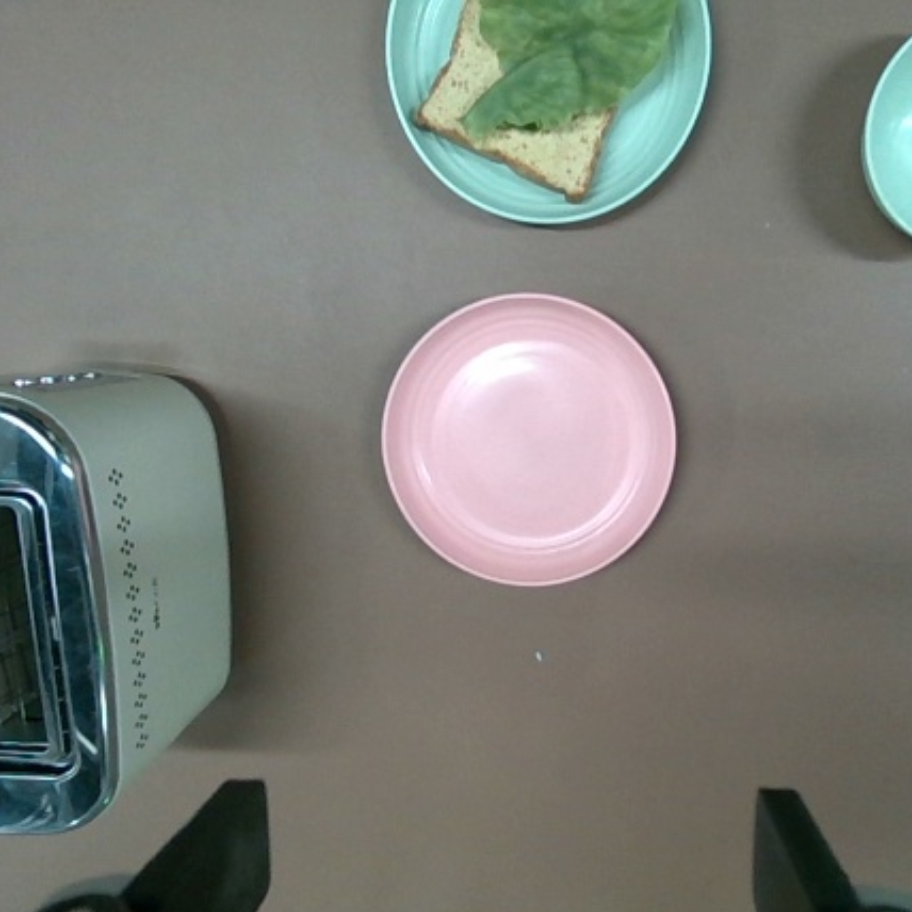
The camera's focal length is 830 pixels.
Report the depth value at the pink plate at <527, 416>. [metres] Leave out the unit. 0.570
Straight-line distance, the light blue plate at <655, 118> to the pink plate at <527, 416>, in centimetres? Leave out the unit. 20.6
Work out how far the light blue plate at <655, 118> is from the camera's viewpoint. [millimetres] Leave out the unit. 515
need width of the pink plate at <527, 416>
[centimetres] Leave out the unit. 19.8
